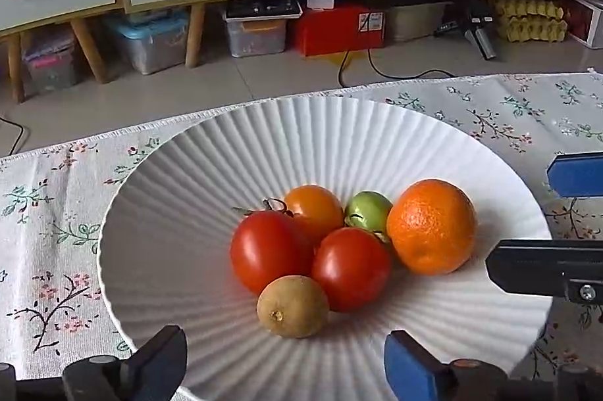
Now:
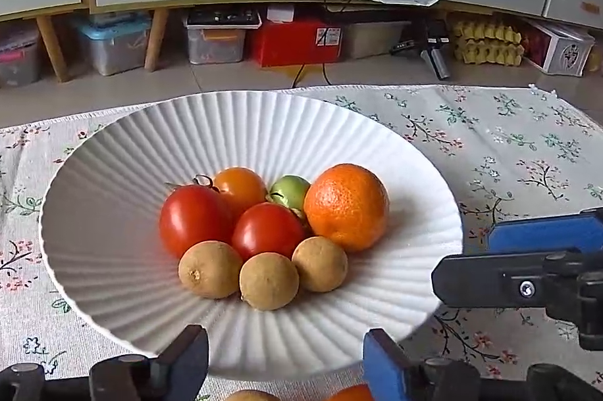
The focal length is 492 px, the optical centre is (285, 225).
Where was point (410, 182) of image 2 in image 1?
[494, 193]
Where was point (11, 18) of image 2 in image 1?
[44, 23]
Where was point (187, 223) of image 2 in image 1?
[262, 254]
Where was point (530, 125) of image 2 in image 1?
[596, 114]
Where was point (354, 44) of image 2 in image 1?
[397, 27]
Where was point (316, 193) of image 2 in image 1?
[401, 214]
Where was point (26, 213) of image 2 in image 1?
[79, 243]
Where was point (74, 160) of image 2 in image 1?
[130, 188]
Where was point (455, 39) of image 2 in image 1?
[498, 18]
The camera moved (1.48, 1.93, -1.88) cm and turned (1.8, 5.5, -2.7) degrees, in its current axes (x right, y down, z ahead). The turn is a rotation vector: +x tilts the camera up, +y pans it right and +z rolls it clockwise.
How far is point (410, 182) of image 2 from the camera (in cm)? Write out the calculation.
In image 1: (494, 193)
Lens distortion: too large to triangulate
Depth ≈ 26.6 cm
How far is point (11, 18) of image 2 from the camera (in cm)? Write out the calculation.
In image 1: (44, 23)
Lens distortion: too large to triangulate
Depth ≈ 90.3 cm
